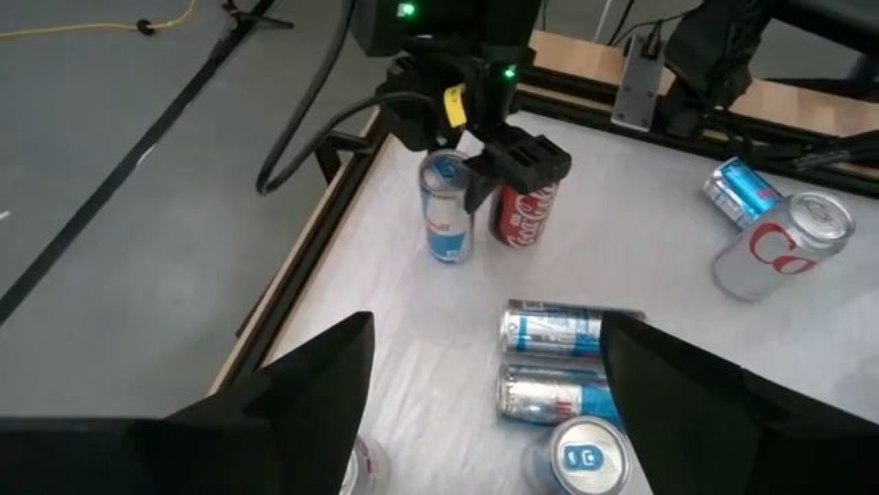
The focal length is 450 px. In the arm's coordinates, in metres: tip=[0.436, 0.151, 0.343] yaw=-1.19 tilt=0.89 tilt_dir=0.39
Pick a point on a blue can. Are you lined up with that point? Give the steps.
Blue can: pixel (445, 208)
Going straight down, the gripper lands at: (459, 469)
Error right in the image ~ -0.010 m
Error up in the image ~ 0.206 m
Image right, in the arm's axes = (cos(yaw), sin(yaw)) = (cos(-1.19), sin(-1.19)) = (0.372, -0.928)
Image up, in the arm's axes = (-sin(yaw), cos(yaw)) = (0.928, 0.372)
Move = error right * image right + error up * image up = -0.010 * (0.372, -0.928) + 0.206 * (0.928, 0.372) = (0.187, 0.086) m
New position = tip + move = (0.436, 0.151) + (0.187, 0.086) = (0.623, 0.237) m
Distance to move = sqrt(0.187**2 + 0.086**2) = 0.206 m
Lined up (within 0.02 m)? 0.206 >= 0.02, so no
